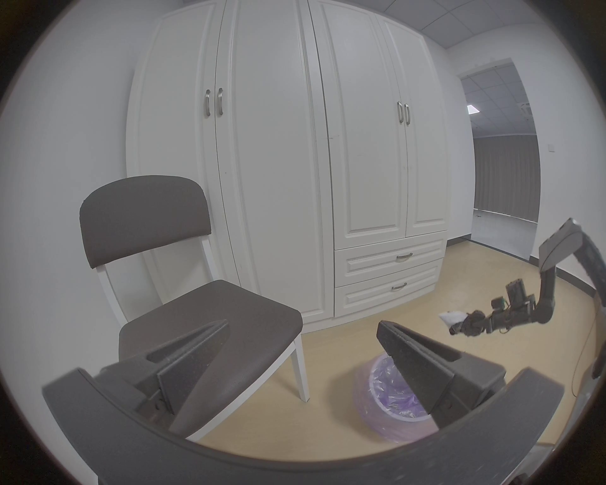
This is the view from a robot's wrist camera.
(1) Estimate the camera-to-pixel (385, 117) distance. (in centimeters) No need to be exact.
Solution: 55 cm.
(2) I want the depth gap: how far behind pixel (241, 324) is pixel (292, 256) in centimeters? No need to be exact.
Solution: 33 cm.
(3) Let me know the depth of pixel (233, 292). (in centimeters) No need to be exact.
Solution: 43 cm.
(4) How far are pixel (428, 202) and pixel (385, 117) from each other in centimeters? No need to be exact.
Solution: 48 cm.
